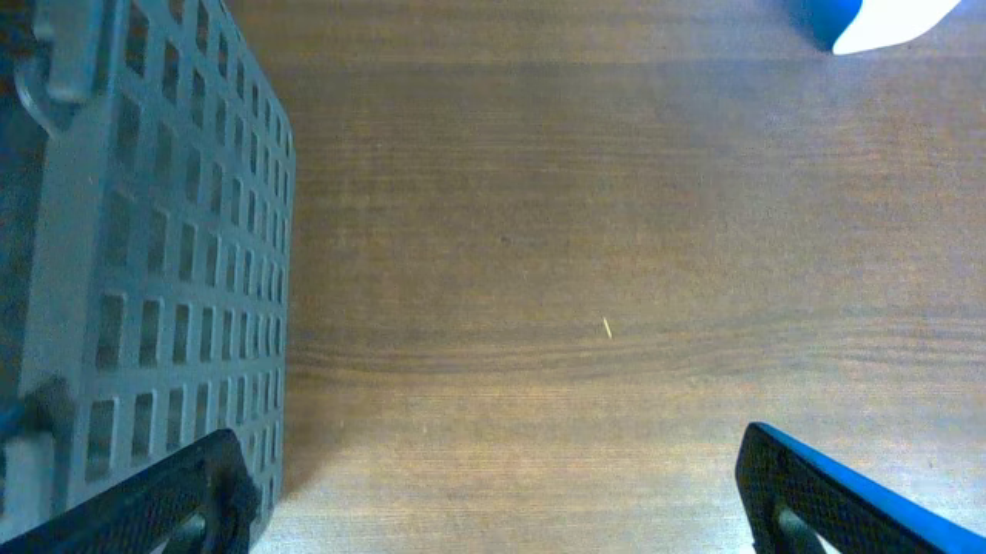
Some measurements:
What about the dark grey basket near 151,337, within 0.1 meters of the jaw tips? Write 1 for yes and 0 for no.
0
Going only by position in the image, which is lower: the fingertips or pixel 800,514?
pixel 800,514
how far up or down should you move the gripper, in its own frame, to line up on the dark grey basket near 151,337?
down by 0.039 meters
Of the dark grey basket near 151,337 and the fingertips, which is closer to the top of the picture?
the dark grey basket near 151,337
